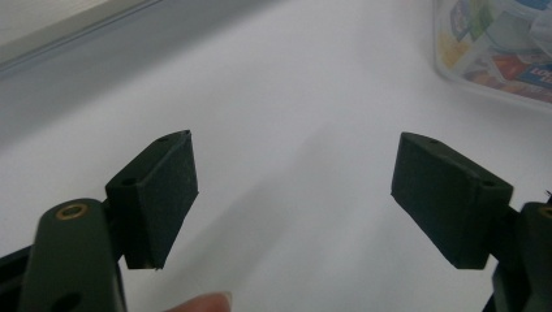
3D distance between the surface at x=238, y=33 and the surface at x=145, y=130 (m): 0.09
depth reading for the surface at x=402, y=176 (m): 0.10
3D distance between the surface at x=367, y=211 and the surface at x=303, y=148 (m): 0.05
the surface at x=145, y=130 compared to the surface at x=238, y=33, nearer: surface at x=145, y=130
the surface at x=303, y=148 depth value (m): 0.16
the surface at x=108, y=59 z distance from camera (m): 0.17
